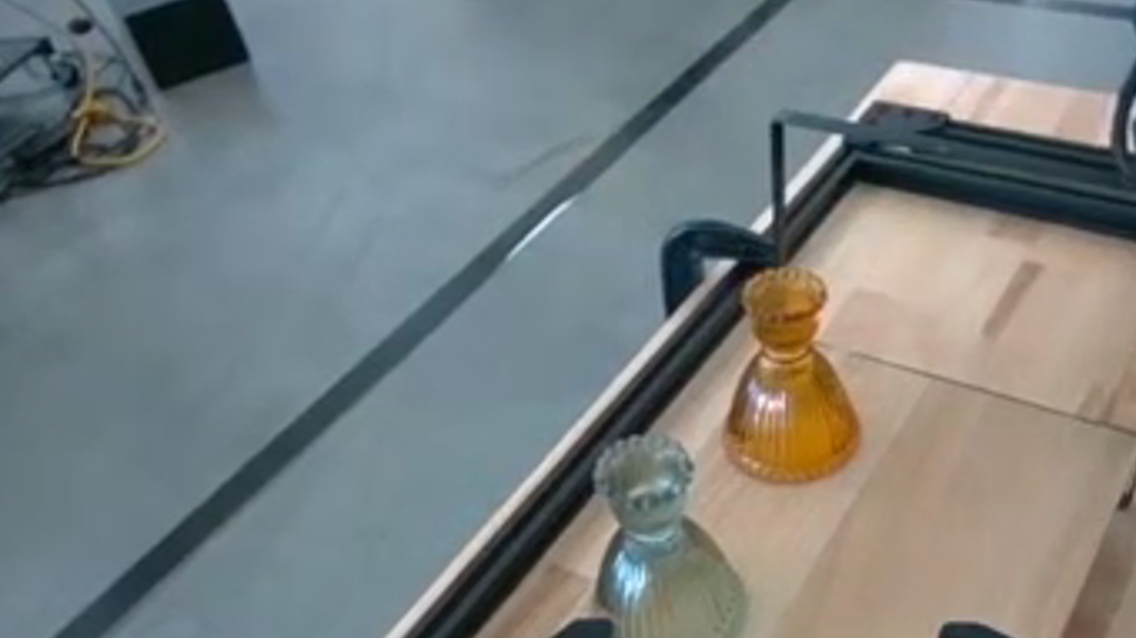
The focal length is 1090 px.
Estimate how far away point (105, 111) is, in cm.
284.7
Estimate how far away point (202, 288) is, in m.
2.313
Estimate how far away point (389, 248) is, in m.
2.327
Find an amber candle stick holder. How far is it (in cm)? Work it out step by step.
Position in the image: (793, 415)
Edge pixels: (793, 268), (793, 479)
Apparent size = 479 − 268 = 211 px
Real size ≈ 10.2 cm
Depth = focal length × real size / apparent size = 1090 × 10.2 / 211 = 52.7 cm
